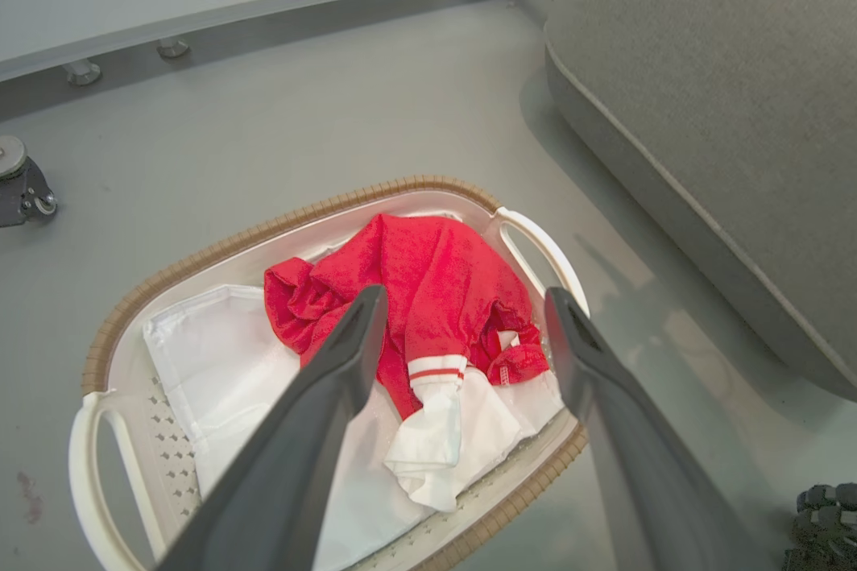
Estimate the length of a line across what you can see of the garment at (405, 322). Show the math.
Actual size ≈ 15.8 cm
Endpoints: (360, 230), (457, 426)
Size in pixels = √((457 - 360)² + (426 - 230)²) = 219 px
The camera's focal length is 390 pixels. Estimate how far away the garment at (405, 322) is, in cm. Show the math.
Distance from the camera = focal length × actual size / size in pixels = 390 × 15.8 / 219 = 28.1 cm
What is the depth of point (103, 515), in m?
0.18
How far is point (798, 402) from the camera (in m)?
0.45
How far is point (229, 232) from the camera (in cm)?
42.0
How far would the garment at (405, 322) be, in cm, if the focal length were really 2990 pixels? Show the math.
Distance from the camera = focal length × actual size / size in pixels = 2990 × 15.8 / 219 = 215.7 cm
